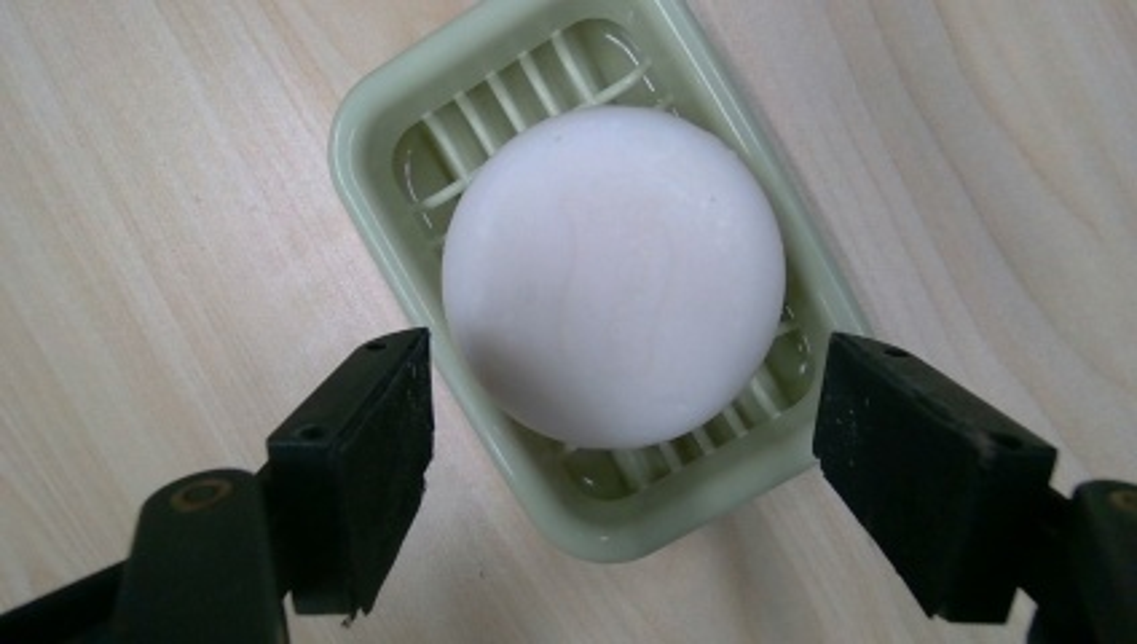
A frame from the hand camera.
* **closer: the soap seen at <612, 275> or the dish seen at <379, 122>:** The soap
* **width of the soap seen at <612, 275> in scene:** 0.062 meters
